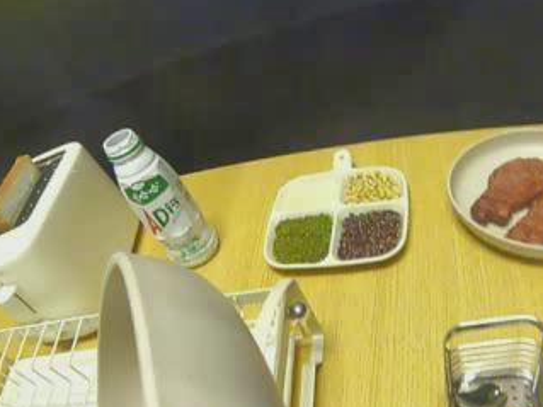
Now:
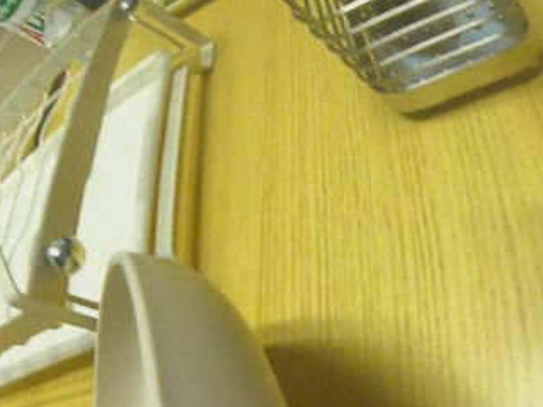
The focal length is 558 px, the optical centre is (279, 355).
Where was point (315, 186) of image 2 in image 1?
out of view
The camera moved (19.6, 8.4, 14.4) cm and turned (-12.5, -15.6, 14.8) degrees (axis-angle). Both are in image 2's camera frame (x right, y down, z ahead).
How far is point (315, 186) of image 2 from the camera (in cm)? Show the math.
Same point in image 1: out of view, so can't triangulate
Depth ≈ 22.5 cm
